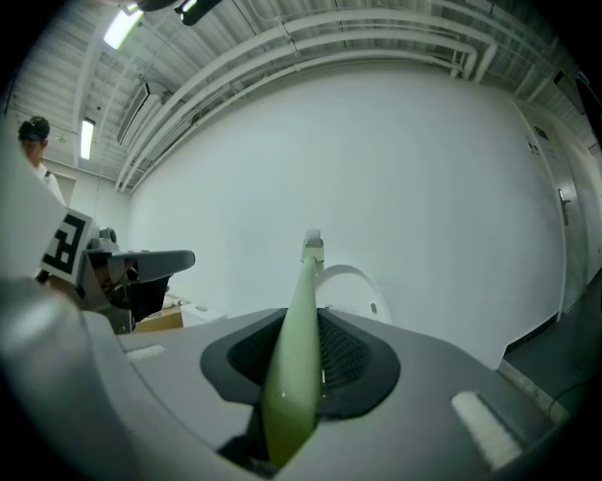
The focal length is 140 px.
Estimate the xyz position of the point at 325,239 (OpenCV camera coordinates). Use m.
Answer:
(0.110, -0.004, 0.657)

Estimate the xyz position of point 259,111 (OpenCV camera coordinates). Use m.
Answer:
(-0.344, -1.047, 0.921)

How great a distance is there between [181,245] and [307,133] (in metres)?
1.313

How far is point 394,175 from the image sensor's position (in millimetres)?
570

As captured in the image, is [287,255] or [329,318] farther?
[287,255]

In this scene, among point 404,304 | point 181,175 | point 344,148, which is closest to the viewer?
point 404,304

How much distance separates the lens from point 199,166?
1.093 metres

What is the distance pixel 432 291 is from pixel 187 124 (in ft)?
8.476

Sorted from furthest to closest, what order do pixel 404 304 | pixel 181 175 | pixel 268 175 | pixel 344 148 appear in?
pixel 181 175 > pixel 268 175 > pixel 344 148 > pixel 404 304

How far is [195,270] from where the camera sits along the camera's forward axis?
0.966 m

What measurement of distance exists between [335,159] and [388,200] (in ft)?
1.097

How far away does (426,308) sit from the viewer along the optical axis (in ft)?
1.546

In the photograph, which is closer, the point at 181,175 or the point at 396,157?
the point at 396,157

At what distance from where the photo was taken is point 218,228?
0.910 m

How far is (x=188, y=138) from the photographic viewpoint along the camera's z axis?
1.265 metres

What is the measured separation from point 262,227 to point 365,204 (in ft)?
1.767

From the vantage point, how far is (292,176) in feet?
2.460

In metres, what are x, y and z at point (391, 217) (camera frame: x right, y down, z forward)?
(0.393, -0.099, 0.564)

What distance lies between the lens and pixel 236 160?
0.923 meters

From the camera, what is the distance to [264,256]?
30.03 inches

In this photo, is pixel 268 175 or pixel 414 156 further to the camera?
pixel 268 175

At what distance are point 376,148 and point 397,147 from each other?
0.367 ft

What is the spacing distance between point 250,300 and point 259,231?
40.0cm
